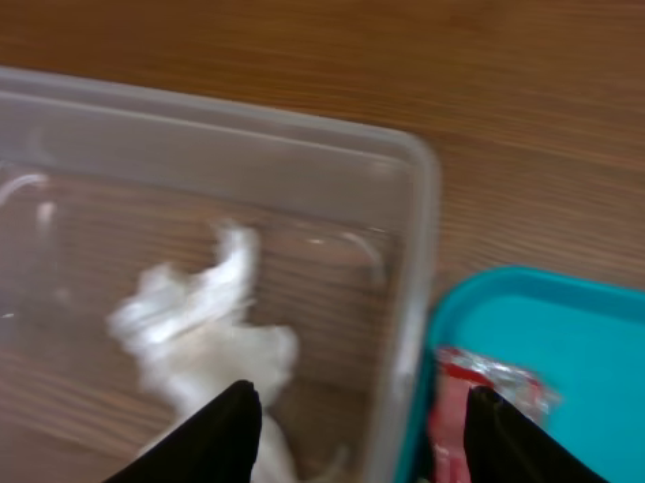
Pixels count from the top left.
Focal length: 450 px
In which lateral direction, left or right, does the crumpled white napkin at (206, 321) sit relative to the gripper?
left
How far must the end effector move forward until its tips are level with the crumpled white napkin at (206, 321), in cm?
14.4 cm
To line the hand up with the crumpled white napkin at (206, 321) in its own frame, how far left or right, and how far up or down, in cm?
9.2 cm to the left; 8.2 cm down
